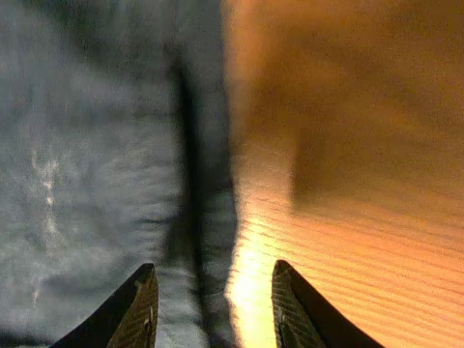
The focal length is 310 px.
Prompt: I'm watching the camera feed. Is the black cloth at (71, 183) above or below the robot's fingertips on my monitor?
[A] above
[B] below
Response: [A] above

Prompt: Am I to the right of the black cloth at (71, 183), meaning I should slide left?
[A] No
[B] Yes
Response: [B] Yes

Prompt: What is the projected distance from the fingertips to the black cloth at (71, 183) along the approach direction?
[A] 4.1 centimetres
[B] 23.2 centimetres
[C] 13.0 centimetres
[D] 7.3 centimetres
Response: [A] 4.1 centimetres

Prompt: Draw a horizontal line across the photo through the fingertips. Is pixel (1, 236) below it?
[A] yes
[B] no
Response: [B] no

